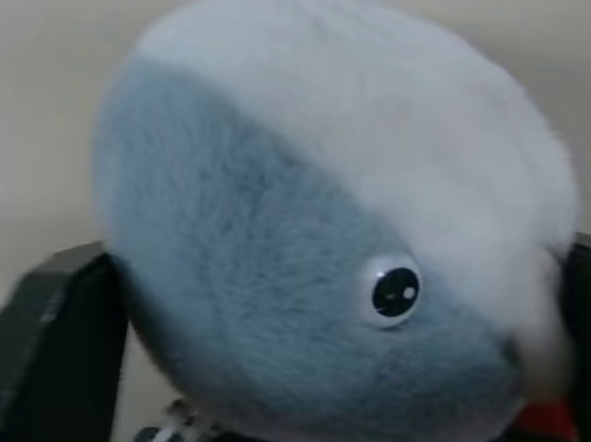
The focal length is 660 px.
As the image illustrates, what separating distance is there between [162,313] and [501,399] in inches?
1.74

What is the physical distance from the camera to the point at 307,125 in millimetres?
78

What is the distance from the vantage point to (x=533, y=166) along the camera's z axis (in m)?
0.087

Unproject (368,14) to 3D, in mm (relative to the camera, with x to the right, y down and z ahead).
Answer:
(10, -29, 90)

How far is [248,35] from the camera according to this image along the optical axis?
84mm

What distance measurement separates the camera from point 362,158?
3.04 inches

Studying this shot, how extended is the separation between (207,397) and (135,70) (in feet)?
0.147

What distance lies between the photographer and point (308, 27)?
0.085 m

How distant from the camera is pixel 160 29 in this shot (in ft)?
0.296

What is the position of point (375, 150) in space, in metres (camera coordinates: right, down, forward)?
(0.009, -0.008, 0.078)

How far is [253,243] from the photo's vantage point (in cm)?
7.8

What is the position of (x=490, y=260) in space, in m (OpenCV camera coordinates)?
(0.023, 0.005, 0.080)

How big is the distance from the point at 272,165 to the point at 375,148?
0.041ft

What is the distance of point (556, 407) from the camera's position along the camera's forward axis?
96 millimetres

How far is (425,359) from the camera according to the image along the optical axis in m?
0.080

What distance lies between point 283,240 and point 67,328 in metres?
0.026

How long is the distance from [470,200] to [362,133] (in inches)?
0.61

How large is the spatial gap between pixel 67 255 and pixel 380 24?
5.3 cm
